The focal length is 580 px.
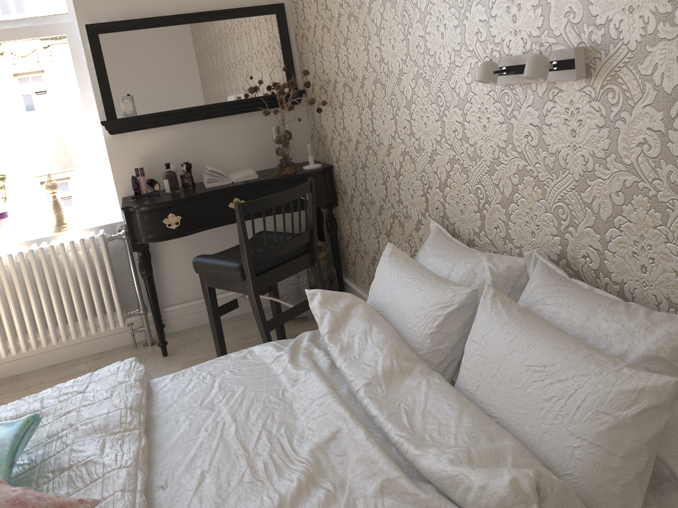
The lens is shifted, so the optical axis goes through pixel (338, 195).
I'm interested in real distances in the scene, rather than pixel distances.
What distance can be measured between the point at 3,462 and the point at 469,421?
3.18 feet

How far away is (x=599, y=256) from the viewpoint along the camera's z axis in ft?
4.52

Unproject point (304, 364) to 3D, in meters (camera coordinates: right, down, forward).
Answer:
(-0.10, 0.47, 1.63)

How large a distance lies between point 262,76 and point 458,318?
86.1 inches

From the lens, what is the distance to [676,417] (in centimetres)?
105

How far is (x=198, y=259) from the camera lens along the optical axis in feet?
8.58

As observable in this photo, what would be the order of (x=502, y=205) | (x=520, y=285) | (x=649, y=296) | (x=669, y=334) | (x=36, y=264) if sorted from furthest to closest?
1. (x=36, y=264)
2. (x=502, y=205)
3. (x=520, y=285)
4. (x=649, y=296)
5. (x=669, y=334)

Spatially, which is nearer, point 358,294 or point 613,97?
point 613,97

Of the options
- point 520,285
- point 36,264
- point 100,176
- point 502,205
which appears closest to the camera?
point 520,285

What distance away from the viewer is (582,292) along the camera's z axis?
4.27 ft

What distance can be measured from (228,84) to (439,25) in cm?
171

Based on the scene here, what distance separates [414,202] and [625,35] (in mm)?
1200

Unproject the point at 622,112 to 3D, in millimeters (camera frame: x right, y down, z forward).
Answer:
(594, -173, 1226)

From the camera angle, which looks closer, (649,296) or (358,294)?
(649,296)

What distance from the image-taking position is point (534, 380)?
1.15 metres

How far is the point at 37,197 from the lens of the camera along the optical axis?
10.7ft

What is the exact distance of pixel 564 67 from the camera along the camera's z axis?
132 cm

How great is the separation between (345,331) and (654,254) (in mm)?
845

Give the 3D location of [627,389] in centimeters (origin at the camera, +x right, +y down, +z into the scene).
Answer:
(49, 33, 99)

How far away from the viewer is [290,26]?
334 centimetres

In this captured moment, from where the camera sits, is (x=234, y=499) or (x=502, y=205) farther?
(x=502, y=205)

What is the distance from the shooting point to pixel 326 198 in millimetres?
3144

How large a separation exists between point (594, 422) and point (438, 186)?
115 cm
